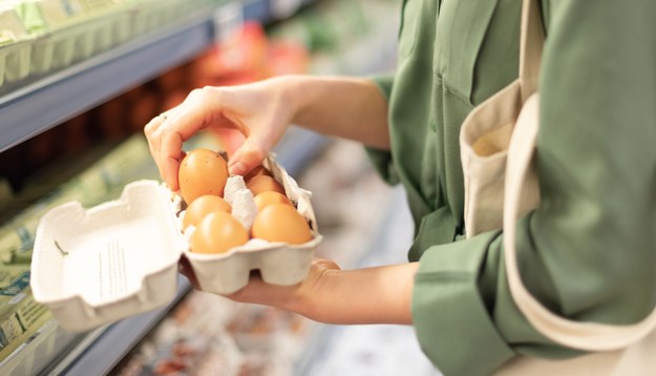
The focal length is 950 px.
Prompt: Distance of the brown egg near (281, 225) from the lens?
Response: It's 734mm away.

